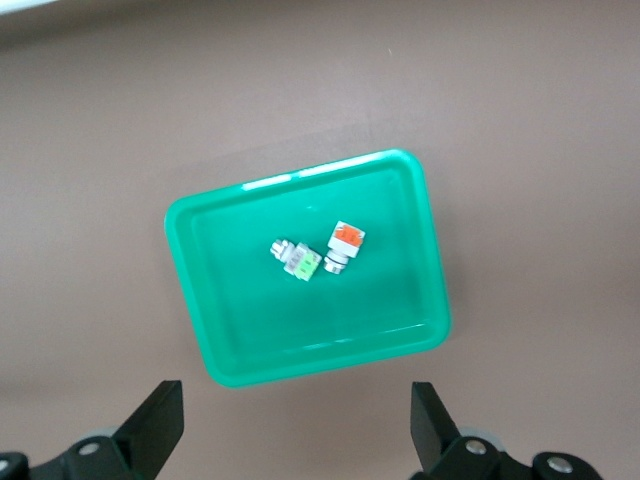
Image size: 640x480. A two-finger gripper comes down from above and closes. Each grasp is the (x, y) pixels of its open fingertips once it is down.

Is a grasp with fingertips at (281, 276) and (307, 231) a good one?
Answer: Yes

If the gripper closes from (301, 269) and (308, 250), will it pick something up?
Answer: No

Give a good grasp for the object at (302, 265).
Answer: [[283, 273], [305, 235]]

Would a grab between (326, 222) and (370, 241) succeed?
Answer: Yes

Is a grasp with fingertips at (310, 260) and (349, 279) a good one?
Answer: No

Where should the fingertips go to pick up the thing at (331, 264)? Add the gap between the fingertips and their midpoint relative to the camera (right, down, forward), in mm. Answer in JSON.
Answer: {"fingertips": [[321, 238], [360, 256]], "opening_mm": 58, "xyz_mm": [24, 4, 512]}

